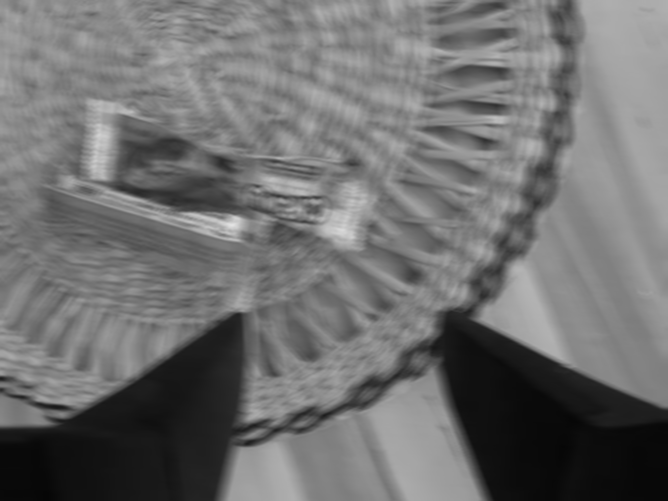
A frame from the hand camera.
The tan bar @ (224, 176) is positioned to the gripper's left.
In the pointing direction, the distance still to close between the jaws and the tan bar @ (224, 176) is 9.7cm.
